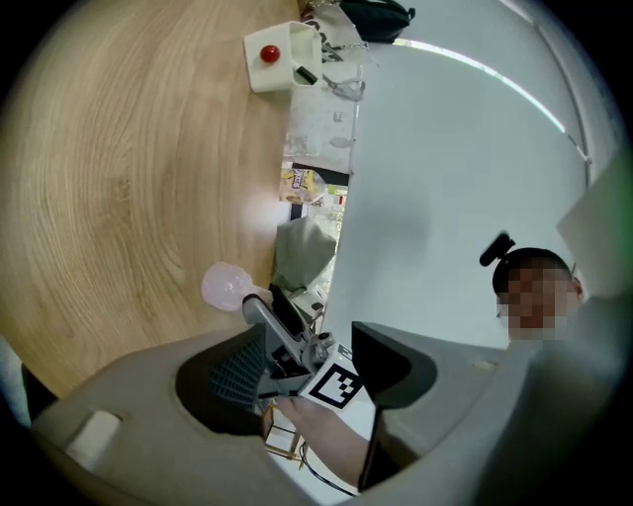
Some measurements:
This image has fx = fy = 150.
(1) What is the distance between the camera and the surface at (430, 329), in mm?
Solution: I'd estimate 567 mm.
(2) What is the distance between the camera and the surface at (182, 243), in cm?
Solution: Somewhere near 16.1 cm.
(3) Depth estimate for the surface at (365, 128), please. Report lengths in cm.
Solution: Maybe 47.5 cm.
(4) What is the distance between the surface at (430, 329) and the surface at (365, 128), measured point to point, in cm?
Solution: It's about 94.7 cm.
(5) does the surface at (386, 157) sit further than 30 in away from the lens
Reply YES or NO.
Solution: NO.
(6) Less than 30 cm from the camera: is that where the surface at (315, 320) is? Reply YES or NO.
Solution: NO.
